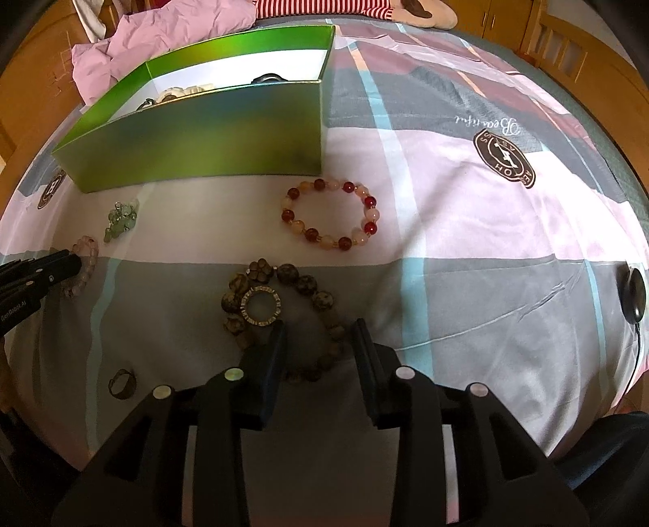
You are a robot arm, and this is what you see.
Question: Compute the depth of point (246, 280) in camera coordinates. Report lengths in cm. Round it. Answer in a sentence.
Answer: The z-distance from the camera to point (246, 280) is 13 cm.

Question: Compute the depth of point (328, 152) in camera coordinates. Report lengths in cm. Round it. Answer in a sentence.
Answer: The z-distance from the camera to point (328, 152) is 18 cm.

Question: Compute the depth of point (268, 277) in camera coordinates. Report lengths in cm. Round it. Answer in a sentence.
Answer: The z-distance from the camera to point (268, 277) is 14 cm.

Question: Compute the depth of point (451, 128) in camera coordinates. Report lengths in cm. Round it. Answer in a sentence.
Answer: The z-distance from the camera to point (451, 128) is 20 cm.

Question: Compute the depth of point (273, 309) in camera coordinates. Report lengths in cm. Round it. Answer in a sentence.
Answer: The z-distance from the camera to point (273, 309) is 13 cm.

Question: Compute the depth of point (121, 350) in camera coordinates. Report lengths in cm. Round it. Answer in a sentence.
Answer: The z-distance from the camera to point (121, 350) is 11 cm.

